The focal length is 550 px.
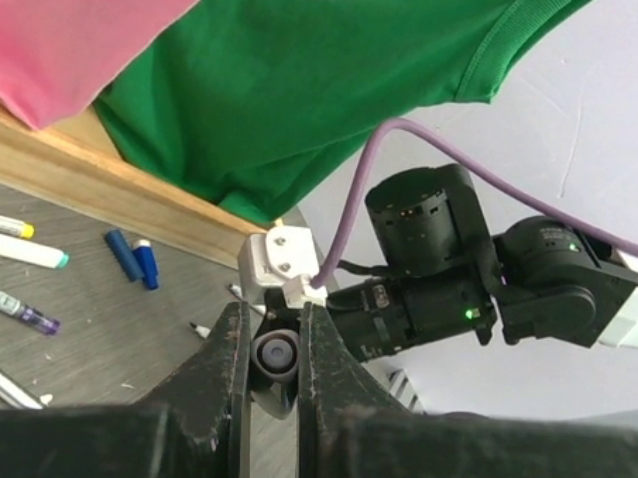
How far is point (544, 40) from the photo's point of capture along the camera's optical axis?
0.701 m

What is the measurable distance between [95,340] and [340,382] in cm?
30.9

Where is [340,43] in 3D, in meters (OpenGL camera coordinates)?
(0.015, 0.143, -0.409)

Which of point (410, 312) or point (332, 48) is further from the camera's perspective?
point (332, 48)

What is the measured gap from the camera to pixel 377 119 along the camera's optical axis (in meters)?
0.420

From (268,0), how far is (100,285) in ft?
0.813

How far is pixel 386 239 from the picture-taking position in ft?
1.177

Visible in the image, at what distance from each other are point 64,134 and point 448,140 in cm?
52.8

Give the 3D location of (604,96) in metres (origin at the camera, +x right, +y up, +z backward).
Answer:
(0.343, 0.171, -0.691)

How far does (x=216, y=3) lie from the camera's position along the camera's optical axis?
0.432 m

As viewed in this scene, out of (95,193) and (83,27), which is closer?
(83,27)

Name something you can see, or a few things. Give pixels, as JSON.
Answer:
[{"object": "small greyish pen cap", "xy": [278, 358]}]

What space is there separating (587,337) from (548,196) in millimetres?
389

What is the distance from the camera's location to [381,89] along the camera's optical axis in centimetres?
40.7

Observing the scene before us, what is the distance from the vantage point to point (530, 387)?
0.790m

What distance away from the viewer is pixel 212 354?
0.102m

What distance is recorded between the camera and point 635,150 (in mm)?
691
